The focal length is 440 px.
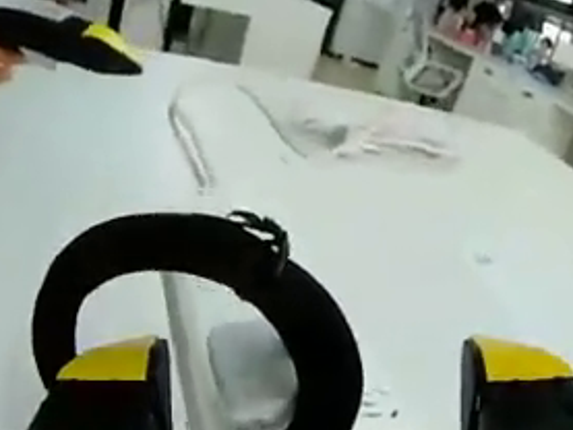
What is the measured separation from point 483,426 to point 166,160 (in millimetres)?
344

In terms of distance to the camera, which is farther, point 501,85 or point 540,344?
point 501,85

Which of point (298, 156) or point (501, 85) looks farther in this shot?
point (501, 85)

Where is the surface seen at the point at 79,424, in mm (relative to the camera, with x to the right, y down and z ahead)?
(-42, 44, 75)

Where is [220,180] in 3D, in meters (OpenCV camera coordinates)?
(-0.056, -0.028, 0.368)

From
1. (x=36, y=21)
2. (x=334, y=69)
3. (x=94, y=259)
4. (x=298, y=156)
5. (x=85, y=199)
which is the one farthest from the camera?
(x=334, y=69)

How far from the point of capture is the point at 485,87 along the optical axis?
8.685 feet

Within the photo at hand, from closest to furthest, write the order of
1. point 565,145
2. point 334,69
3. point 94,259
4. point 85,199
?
point 94,259, point 85,199, point 565,145, point 334,69

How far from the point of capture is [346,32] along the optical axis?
425.3 cm

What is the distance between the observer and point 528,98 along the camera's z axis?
2332mm

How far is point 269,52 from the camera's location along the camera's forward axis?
2.100 meters

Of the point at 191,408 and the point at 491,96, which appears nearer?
the point at 191,408

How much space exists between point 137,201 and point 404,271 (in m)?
0.210

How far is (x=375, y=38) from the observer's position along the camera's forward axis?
13.928ft

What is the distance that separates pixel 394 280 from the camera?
32.0cm

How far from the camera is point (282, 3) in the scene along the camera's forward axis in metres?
1.980

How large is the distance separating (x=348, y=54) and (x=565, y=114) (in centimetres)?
262.2

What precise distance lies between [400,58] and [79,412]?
375.4 cm

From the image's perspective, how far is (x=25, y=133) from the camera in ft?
1.109

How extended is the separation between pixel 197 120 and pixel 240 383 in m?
0.378

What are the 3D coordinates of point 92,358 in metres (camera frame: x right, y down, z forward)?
(-0.050, 0.038, 0.101)

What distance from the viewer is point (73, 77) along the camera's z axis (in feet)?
1.534

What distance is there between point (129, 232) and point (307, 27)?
217.0 centimetres
